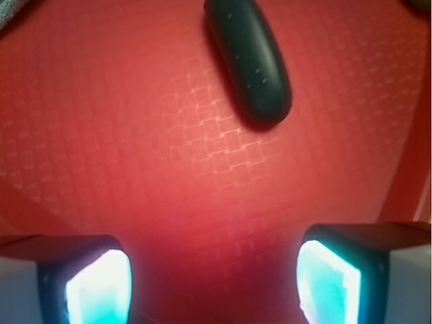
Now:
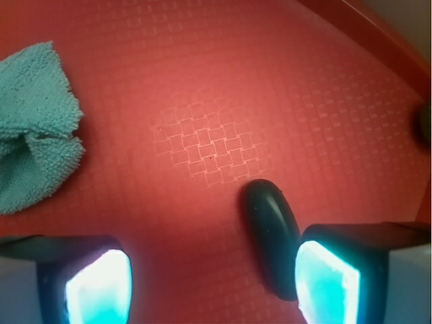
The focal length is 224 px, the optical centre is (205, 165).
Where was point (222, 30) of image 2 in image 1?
out of view
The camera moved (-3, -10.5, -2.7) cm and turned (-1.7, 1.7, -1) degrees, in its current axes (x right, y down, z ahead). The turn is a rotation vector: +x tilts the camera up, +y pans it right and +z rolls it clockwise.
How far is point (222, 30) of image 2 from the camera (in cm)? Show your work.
Same point in image 1: out of view, so can't triangulate
Depth ≈ 15.3 cm
